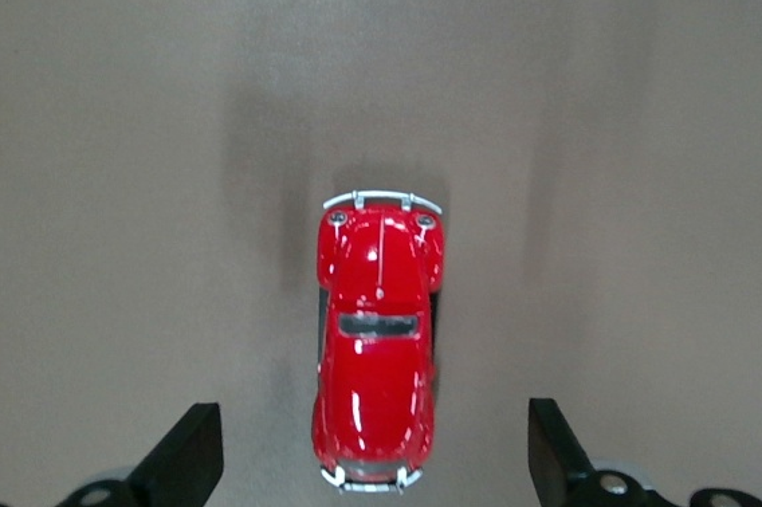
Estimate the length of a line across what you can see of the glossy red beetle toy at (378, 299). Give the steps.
True size ≈ 11.3 cm
Edge pixels: (373, 492), (382, 191)
Apparent size = √((382 − 373)² + (492 − 191)²) = 301 px
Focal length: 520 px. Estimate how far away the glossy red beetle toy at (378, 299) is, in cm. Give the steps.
Distance from the camera = focal length × true size / apparent size = 520 × 11.3 / 301 = 19.5 cm
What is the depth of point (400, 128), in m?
0.195
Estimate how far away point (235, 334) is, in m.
0.200
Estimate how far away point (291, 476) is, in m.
0.208
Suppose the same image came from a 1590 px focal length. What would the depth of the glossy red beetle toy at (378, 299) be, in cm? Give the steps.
Distance from the camera = focal length × true size / apparent size = 1590 × 11.3 / 301 = 59.7 cm
